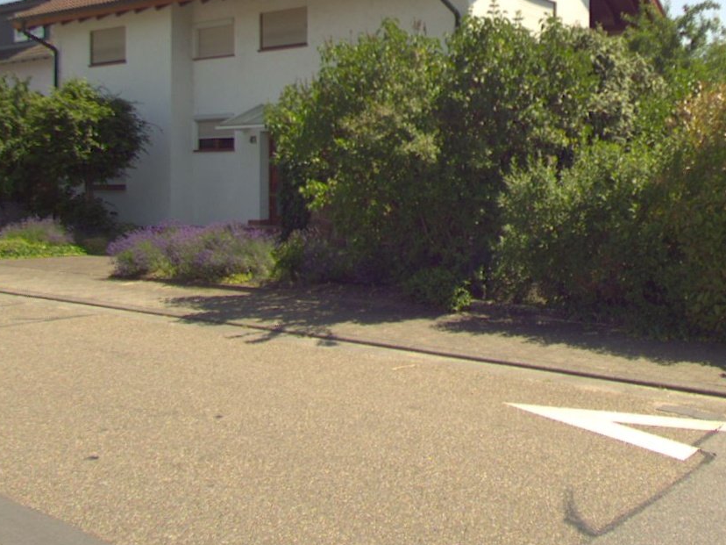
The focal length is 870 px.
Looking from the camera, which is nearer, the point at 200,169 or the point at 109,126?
the point at 109,126

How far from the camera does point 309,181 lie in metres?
13.6

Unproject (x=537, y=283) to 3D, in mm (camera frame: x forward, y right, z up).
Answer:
(9945, 2013, -133)

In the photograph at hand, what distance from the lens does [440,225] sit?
10.0m

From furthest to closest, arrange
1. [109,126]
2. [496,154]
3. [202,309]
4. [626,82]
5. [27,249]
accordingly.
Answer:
[109,126], [27,249], [626,82], [202,309], [496,154]

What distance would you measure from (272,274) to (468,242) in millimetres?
2839

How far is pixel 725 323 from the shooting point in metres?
7.77

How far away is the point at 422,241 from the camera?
12.4 metres

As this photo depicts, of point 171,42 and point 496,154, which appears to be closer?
point 496,154

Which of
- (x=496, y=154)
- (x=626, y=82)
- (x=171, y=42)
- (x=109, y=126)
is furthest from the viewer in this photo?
(x=171, y=42)

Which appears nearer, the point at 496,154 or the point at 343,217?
the point at 496,154

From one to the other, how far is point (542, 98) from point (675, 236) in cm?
286

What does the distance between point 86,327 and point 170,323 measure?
0.87 meters

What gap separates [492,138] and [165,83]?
12.6 metres

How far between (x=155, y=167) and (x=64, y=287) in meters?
8.14

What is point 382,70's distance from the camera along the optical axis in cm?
1055

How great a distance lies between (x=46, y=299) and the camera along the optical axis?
40.1 feet

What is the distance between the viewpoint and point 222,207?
814 inches

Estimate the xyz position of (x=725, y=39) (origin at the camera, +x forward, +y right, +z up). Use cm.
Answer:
(2022, 890, 551)

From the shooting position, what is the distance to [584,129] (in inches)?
451

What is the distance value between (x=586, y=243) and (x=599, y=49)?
459 cm

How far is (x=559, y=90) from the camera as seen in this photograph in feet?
33.9

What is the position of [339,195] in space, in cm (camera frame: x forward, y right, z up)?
(1256, -32, 108)
